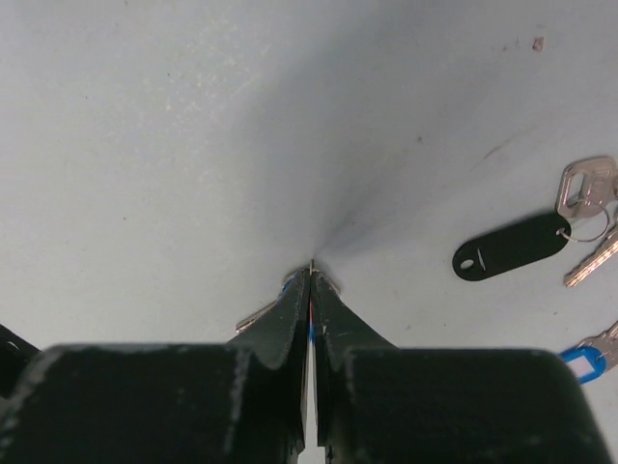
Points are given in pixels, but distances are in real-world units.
1. Checking: how far is pixel (332, 343) from pixel (301, 202)?
Approximately 78 millimetres.
2. Please report the distance between the lens and pixel (123, 336).
Approximately 179 millimetres.
3. Give me the range from the camera to pixel (223, 42).
Approximately 117 millimetres.
4. What's the straight distance from pixel (223, 42) over to pixel (123, 336)?
Approximately 140 millimetres.
